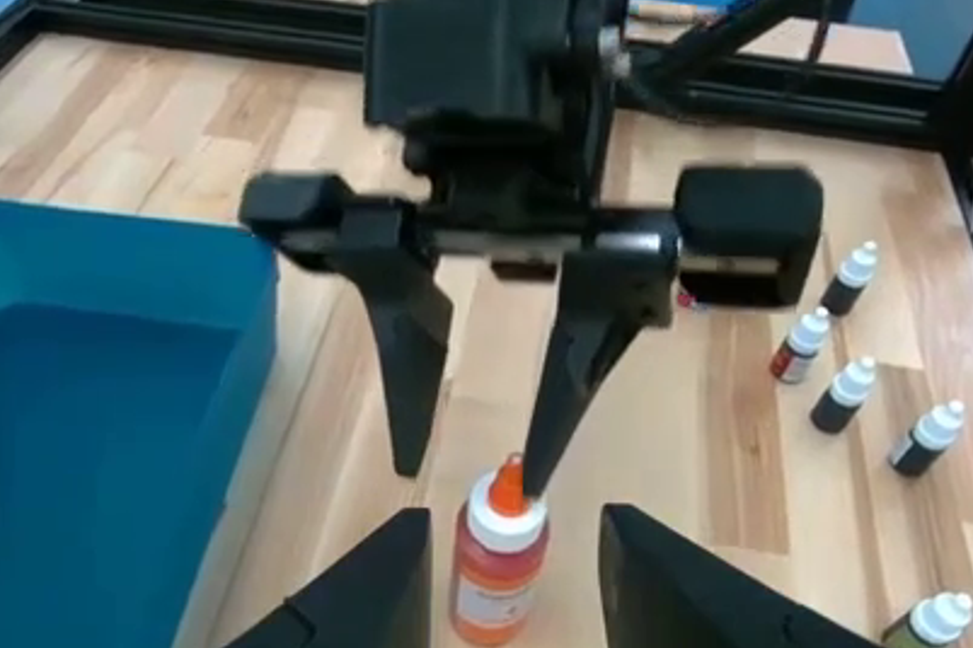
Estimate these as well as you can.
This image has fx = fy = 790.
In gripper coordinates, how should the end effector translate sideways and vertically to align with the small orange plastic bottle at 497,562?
Right: 0.5 centimetres, then down: 8.7 centimetres.
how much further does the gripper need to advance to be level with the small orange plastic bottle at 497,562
About 14.0 centimetres.
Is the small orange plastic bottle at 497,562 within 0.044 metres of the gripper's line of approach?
No.
